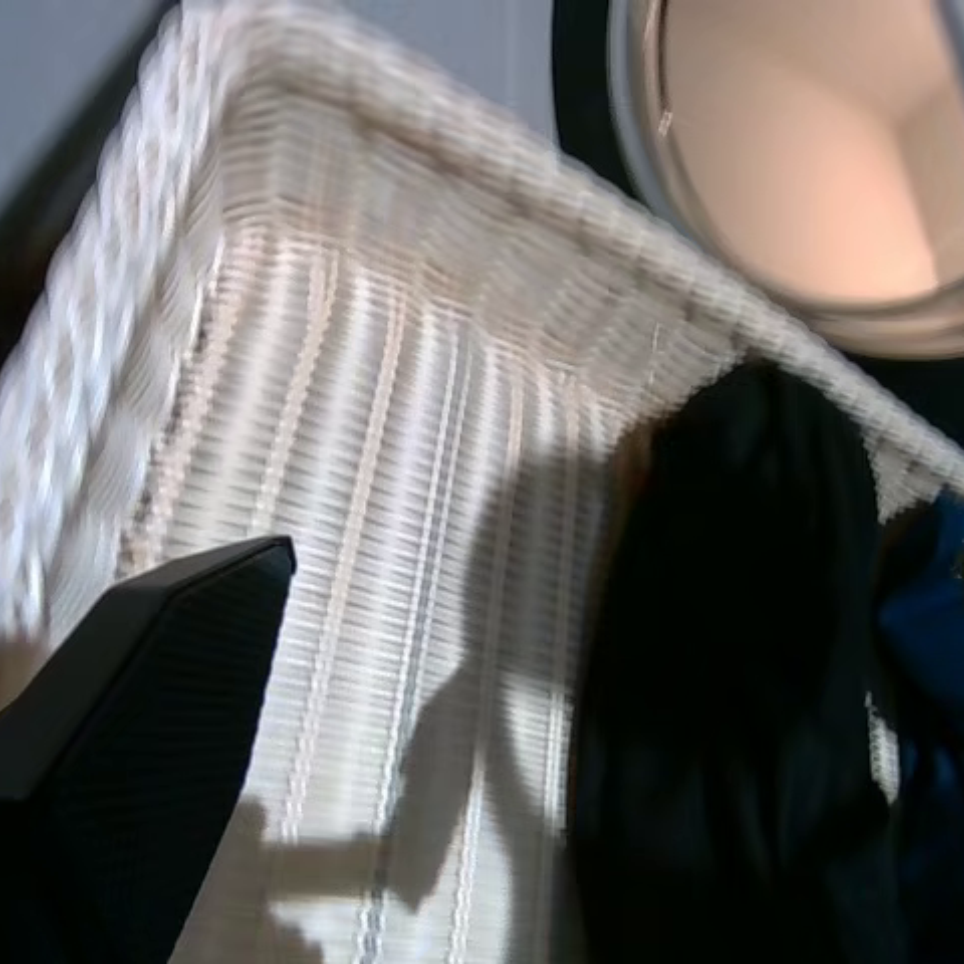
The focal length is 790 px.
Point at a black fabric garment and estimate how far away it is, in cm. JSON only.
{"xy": [730, 812], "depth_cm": 21.5}
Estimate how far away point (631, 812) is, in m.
0.221
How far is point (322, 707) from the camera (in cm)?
19.3
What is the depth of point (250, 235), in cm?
20.3
